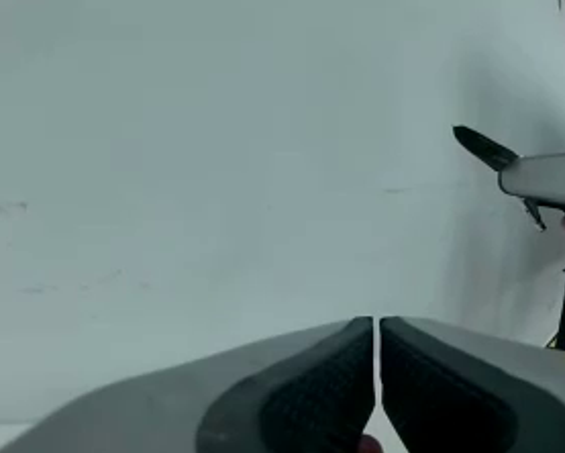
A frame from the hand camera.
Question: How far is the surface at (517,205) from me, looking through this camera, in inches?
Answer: 36.4

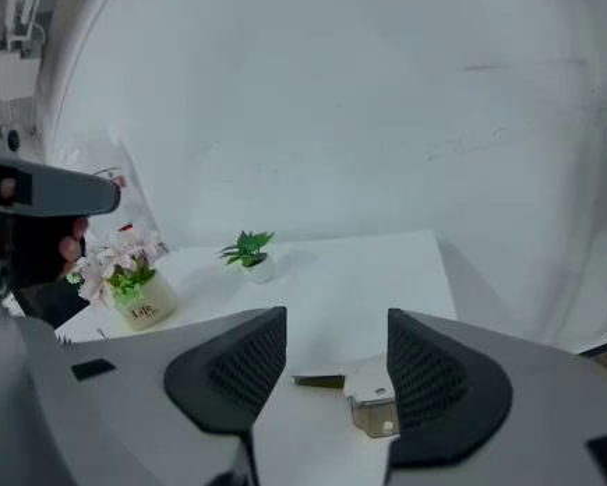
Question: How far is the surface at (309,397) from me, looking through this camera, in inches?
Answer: 8.2

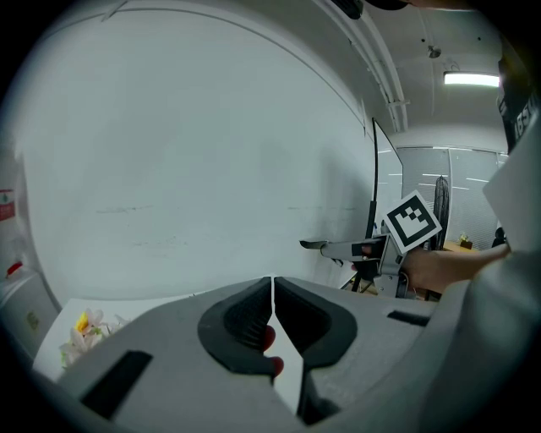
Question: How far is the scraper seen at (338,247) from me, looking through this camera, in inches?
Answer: 7.9

